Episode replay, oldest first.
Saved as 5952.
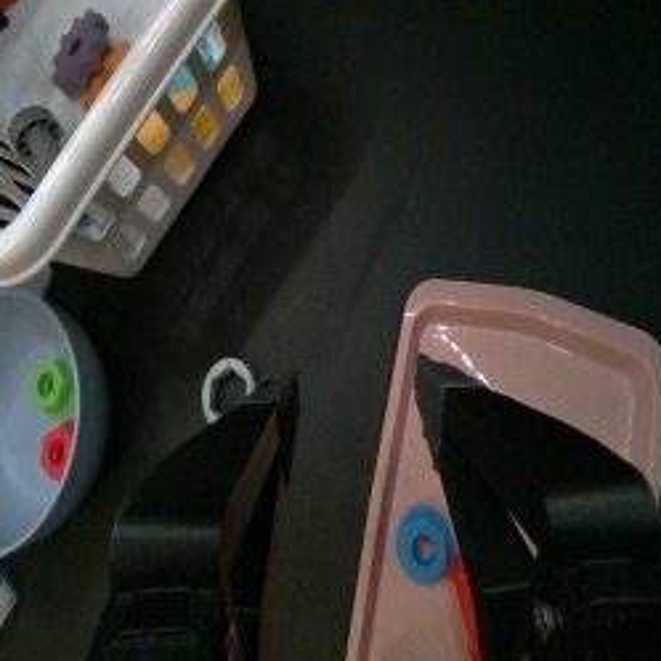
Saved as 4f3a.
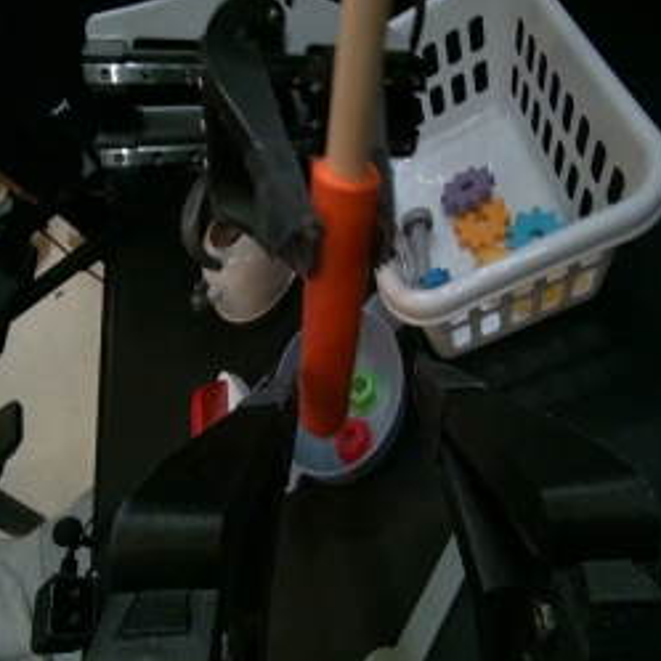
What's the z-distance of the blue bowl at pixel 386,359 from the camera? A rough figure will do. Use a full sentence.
The estimated depth of the blue bowl at pixel 386,359 from the camera is 0.39 m.
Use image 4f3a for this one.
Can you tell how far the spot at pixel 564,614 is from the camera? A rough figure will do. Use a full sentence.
The camera sees the spot at pixel 564,614 at a depth of 0.07 m.
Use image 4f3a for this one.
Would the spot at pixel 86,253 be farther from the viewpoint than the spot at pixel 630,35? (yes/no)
Yes.
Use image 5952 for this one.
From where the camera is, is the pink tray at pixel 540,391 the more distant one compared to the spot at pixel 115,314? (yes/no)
No.
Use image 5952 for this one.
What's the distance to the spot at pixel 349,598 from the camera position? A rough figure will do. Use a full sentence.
The camera depth at the spot at pixel 349,598 is 0.24 m.
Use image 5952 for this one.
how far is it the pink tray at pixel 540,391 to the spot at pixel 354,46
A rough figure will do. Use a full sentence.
In the real scene, the pink tray at pixel 540,391 and the spot at pixel 354,46 are separated by 0.21 m, point to point.
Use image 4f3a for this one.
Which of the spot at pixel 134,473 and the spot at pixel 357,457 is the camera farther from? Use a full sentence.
Of the spot at pixel 134,473 and the spot at pixel 357,457, the one sitting further away is the spot at pixel 134,473.
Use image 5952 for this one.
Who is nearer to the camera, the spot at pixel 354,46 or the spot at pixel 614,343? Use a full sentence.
Of the spot at pixel 354,46 and the spot at pixel 614,343, the one in front from the camera's view is the spot at pixel 614,343.
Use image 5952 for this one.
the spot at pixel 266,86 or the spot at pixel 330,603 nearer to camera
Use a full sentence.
Of the spot at pixel 266,86 and the spot at pixel 330,603, the camera is closer to the spot at pixel 330,603.
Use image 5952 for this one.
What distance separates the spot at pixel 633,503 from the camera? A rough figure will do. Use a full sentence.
The distance between the lens and the spot at pixel 633,503 is 0.07 m.
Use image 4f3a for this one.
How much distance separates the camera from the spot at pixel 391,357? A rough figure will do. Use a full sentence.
Measured from the camera, the spot at pixel 391,357 is 0.38 m away.
